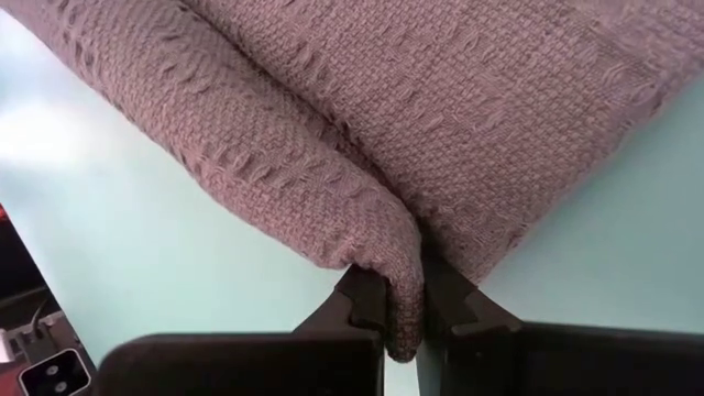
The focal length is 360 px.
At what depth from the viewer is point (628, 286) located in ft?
0.386

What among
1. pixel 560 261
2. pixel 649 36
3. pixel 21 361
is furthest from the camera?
pixel 21 361

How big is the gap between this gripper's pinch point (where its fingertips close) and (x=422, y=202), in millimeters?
21

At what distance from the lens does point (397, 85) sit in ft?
0.346

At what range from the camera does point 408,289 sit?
0.085 metres

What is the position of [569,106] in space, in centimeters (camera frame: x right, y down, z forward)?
(5.6, -2.4, 9.2)

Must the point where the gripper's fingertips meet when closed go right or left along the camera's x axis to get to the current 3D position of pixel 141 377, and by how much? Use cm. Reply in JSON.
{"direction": "left", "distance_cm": 3.2}

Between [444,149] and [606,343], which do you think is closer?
[606,343]

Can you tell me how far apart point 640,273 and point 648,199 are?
25 mm

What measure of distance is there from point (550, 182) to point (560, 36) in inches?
1.55

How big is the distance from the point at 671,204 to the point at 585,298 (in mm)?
40

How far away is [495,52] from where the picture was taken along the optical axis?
3.72 inches

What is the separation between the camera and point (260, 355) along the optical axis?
0.035m

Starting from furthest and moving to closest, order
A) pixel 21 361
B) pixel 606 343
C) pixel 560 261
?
1. pixel 21 361
2. pixel 560 261
3. pixel 606 343

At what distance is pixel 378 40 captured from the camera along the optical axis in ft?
0.345

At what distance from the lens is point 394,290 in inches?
3.36

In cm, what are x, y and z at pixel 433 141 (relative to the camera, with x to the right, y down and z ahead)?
(2.5, -1.8, 10.8)

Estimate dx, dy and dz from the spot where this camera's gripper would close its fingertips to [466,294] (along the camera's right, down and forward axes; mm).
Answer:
(13, 1, -37)

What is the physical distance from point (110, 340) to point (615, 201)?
1.220 ft

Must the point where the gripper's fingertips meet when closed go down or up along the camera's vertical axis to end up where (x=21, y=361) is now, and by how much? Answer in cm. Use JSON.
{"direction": "down", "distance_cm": 12.6}

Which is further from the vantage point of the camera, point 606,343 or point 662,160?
point 662,160

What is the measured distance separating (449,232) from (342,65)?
62 millimetres

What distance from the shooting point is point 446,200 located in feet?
0.364

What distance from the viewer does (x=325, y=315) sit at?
0.064 metres

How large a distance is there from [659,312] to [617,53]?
3.36 inches

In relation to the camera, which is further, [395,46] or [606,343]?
[395,46]

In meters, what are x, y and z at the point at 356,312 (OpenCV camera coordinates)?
(0.001, 0.021, 0.064)
